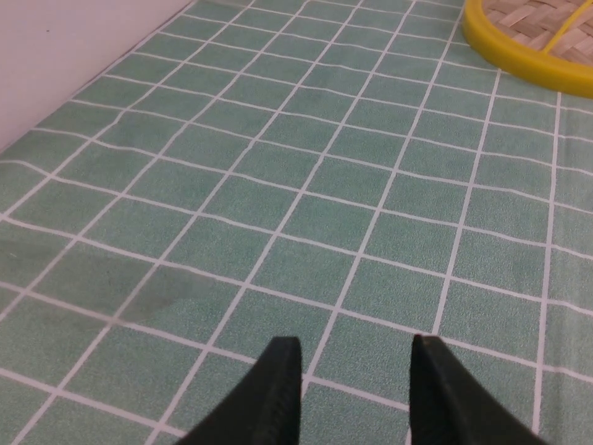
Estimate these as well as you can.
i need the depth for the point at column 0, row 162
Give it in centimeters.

Somewhere near 34.8 centimeters.

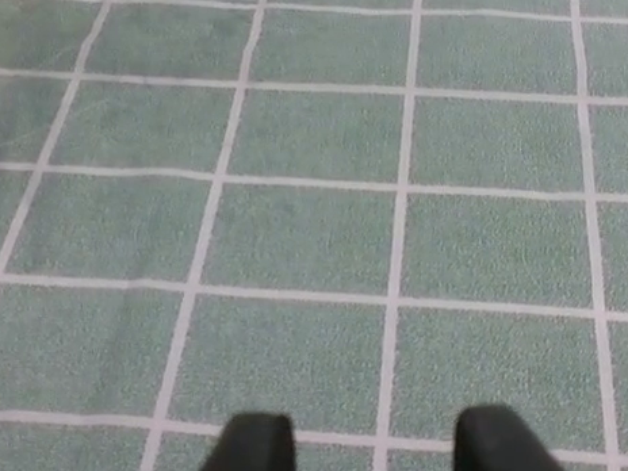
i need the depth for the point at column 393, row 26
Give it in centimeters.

Somewhere near 36.8 centimeters.

